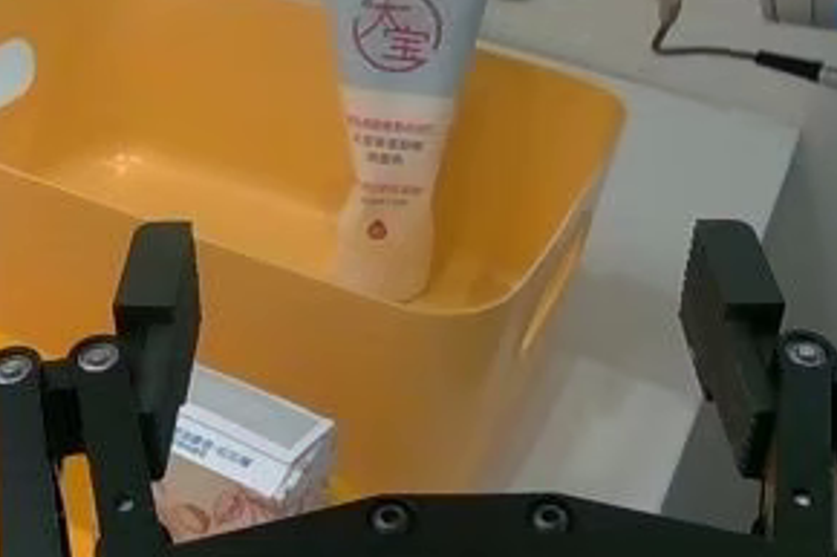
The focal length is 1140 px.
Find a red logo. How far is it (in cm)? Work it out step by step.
Location: (396, 30)
Endpoints: (353, 30), (440, 30)
Span in pixels = 440 - 353 = 87 px
Real span ≈ 3.6 cm
Distance = focal length * real span / span in pixels = 1140 * 3.6 / 87 = 47.2 cm
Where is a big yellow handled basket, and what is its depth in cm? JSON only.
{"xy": [96, 96], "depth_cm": 57.5}
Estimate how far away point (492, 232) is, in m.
0.542
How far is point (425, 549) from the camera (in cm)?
11.5
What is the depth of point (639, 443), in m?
0.460
